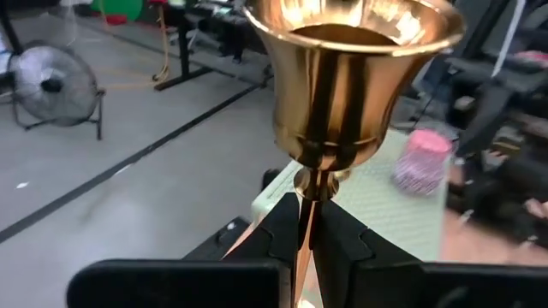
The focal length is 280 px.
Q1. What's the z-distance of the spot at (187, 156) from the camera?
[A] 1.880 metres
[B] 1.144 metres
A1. A

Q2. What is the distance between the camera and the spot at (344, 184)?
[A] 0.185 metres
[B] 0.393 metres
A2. B

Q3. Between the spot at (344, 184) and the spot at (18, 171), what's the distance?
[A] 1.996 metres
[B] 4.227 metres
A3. A

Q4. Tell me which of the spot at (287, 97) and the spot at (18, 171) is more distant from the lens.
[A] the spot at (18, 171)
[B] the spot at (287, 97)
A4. A

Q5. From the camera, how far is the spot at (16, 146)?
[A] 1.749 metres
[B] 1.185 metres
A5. A

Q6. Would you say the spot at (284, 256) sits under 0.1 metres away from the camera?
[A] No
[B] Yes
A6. B

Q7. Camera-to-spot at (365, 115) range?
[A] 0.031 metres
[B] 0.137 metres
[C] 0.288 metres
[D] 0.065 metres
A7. D

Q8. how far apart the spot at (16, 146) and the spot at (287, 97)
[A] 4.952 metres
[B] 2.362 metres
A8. B

